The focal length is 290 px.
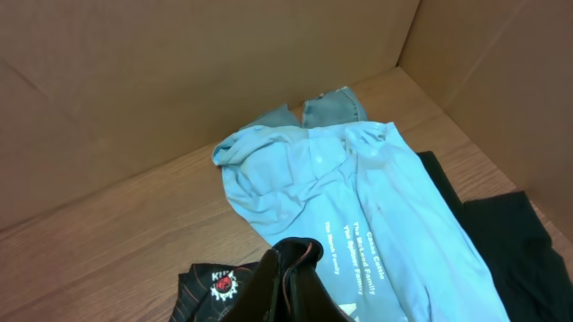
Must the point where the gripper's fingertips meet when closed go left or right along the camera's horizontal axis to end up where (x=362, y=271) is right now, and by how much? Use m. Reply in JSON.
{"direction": "right", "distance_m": 0.128}

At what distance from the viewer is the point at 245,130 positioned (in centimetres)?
56.6

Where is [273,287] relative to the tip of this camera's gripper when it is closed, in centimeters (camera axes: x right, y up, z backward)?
(-0.2, 0.5, 2.8)

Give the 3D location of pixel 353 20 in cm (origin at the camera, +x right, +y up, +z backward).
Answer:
(12.9, 26.1, -54.0)

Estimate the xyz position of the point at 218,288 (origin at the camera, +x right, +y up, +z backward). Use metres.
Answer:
(-0.112, -0.219, -0.493)

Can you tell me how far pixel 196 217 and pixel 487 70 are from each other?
60.7cm

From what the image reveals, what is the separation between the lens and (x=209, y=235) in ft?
1.793

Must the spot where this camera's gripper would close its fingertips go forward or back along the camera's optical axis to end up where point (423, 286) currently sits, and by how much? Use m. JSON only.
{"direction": "forward", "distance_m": 0.332}

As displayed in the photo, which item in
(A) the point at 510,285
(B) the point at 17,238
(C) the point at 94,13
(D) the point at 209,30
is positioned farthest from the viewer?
(B) the point at 17,238

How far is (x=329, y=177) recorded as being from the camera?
521mm

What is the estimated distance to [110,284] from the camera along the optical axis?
512 mm

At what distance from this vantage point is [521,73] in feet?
1.535

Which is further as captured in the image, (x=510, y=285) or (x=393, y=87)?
(x=393, y=87)

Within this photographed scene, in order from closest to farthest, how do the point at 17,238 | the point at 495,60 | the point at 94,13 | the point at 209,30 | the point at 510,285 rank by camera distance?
the point at 94,13 < the point at 209,30 < the point at 510,285 < the point at 495,60 < the point at 17,238

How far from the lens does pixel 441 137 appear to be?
621 mm

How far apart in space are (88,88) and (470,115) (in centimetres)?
69.0

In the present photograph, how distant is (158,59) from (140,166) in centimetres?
26.5

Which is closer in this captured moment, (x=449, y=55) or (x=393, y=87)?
(x=449, y=55)

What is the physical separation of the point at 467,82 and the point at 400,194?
270 mm

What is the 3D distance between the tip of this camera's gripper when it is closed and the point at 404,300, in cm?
41.8

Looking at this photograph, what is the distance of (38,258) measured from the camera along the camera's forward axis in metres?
0.543

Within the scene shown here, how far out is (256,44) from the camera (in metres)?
0.485

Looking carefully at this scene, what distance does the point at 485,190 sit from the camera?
0.557 metres

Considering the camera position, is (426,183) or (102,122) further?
(426,183)

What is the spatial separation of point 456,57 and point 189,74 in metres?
0.508

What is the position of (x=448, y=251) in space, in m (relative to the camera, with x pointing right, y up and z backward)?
(0.274, -0.154, -0.481)

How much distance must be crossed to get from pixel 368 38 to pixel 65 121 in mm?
568
